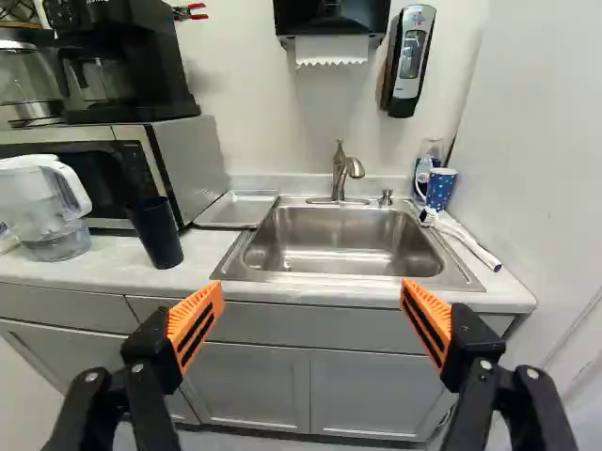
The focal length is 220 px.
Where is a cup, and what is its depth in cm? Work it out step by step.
Pixel: (157, 234)
Edges: (144, 199), (169, 268)
Size in the image = sqrt((169 - 144)^2 + (268 - 199)^2) = 73 px
Real size ≈ 16.8 cm
Depth = focal length * real size / size in the image = 220 * 16.8 / 73 = 50.6 cm
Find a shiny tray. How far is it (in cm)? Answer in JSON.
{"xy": [237, 209], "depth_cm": 78.6}
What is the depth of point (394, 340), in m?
0.504
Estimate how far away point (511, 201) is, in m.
0.503
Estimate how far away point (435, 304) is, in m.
0.140
